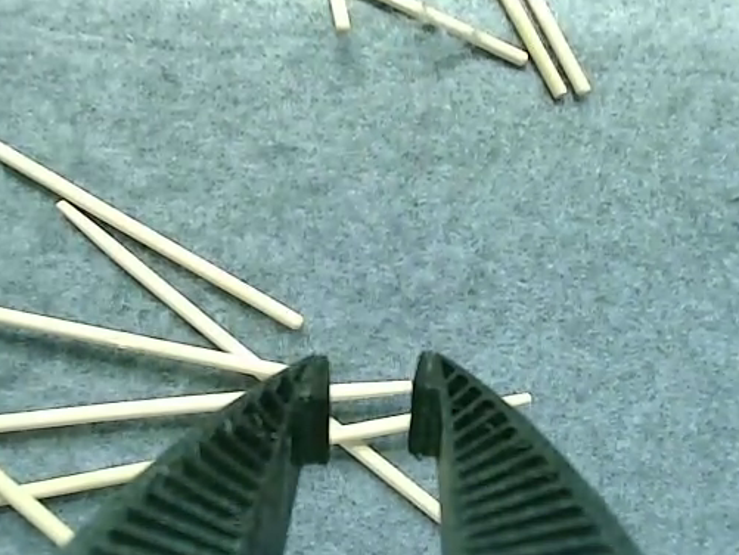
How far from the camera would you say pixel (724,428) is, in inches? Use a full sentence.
In this image, the depth of pixel (724,428) is roughly 10.1 inches.
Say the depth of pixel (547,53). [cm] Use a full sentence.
The distance from the camera to pixel (547,53) is 26.9 centimetres.
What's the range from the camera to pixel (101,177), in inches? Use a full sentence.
The camera is separated from pixel (101,177) by 9.5 inches.
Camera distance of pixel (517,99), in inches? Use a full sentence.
The distance from the camera to pixel (517,99) is 10.4 inches.
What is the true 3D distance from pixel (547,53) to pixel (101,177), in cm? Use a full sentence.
Going straight from pixel (547,53) to pixel (101,177) covers 18.1 centimetres.
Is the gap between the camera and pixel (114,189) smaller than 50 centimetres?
yes
